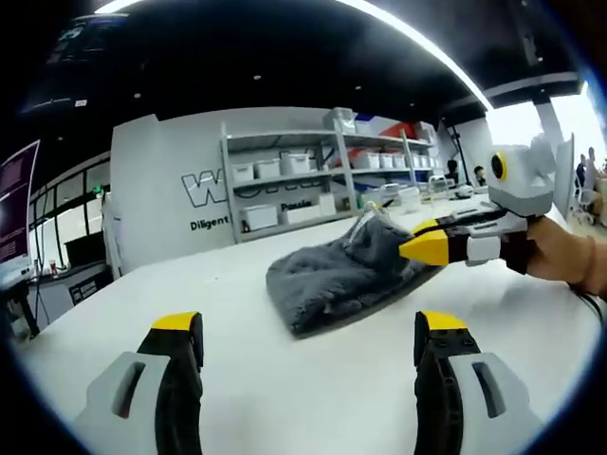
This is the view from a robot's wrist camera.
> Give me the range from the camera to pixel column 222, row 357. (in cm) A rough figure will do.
15 centimetres
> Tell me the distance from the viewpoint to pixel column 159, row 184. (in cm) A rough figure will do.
207 centimetres
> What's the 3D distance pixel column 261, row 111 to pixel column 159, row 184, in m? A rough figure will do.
1.86 metres
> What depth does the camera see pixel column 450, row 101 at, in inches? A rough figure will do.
118 inches
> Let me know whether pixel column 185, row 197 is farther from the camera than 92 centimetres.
yes
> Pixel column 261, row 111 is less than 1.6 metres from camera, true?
no
